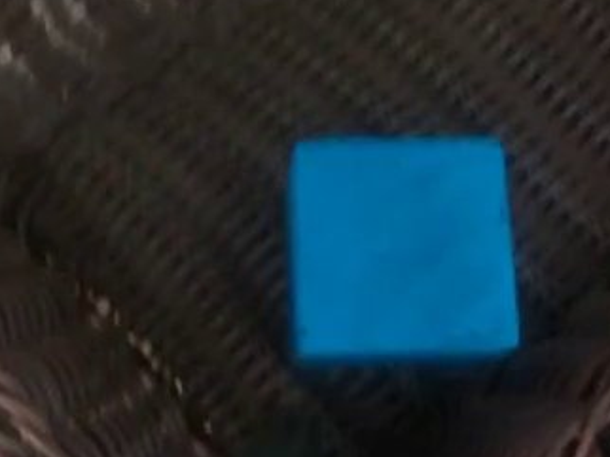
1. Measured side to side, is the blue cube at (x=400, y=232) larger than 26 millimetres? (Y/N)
Y
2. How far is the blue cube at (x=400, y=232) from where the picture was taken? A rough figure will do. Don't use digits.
two hundred fifty-five millimetres
